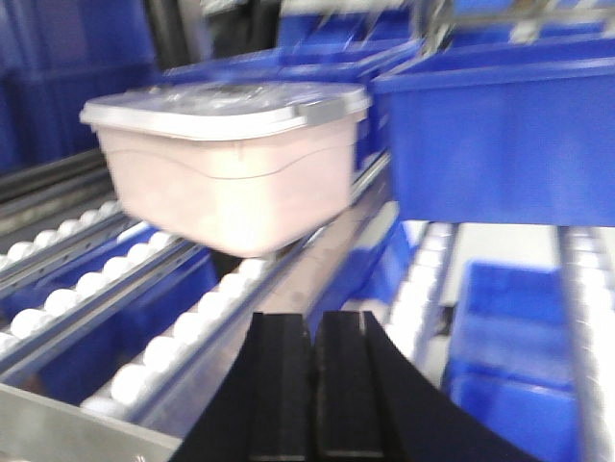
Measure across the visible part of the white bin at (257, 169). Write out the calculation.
Actual size ≈ 29.8 cm
Edges: (110, 174), (353, 167)
Apparent size = √((353 - 110)² + (174 - 167)²) = 243 px
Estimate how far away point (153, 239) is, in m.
0.576
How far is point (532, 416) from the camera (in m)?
0.899
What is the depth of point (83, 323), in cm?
44.5
